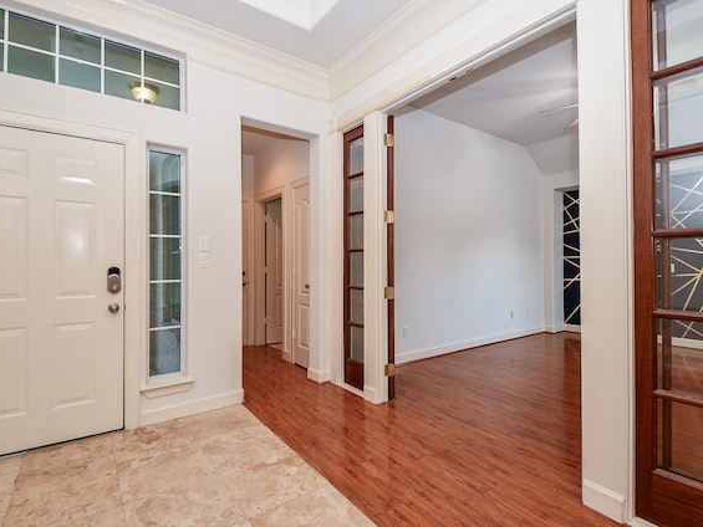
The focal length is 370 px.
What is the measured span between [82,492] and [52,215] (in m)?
1.72

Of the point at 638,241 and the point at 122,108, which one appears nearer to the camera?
the point at 638,241

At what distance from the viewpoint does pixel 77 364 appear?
8.30 feet

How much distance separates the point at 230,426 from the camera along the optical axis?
276 centimetres

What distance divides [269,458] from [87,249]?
1887mm

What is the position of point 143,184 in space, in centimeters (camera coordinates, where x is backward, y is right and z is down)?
(-276, -156, -59)

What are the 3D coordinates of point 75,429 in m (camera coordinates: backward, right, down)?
(-2.51, -1.89, 1.14)

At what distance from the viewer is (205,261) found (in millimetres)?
3028

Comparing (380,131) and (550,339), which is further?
(550,339)

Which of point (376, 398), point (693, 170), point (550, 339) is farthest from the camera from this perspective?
point (550, 339)

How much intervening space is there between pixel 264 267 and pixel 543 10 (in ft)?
14.7

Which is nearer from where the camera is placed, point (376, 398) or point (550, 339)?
point (376, 398)

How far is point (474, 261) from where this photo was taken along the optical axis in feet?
17.8

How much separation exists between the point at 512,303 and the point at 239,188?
466 cm

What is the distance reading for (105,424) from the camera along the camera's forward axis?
8.58 feet

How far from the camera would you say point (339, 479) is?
2.11m

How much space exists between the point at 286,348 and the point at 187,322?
6.38 feet

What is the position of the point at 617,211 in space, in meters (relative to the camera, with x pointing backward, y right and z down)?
(-1.75, 1.23, -0.24)

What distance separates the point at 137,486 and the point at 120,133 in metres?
2.31

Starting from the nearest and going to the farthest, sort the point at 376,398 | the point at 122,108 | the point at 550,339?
the point at 122,108, the point at 376,398, the point at 550,339

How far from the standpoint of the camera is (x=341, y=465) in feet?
7.39

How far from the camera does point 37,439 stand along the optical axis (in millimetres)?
2400

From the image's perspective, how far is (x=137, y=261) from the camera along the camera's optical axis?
2.72 meters
